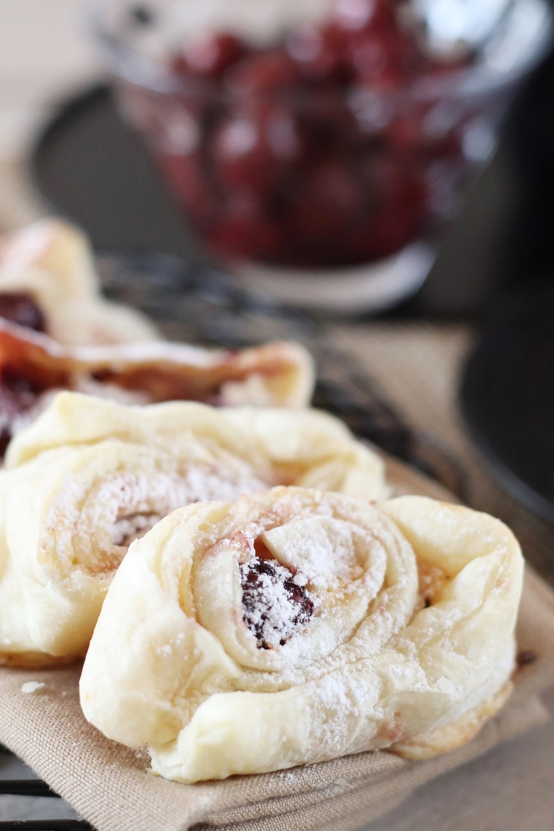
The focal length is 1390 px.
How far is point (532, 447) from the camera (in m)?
0.413
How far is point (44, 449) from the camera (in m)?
0.327
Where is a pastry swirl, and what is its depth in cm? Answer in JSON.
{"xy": [303, 633], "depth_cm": 28.5}
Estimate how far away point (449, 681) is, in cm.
28.8
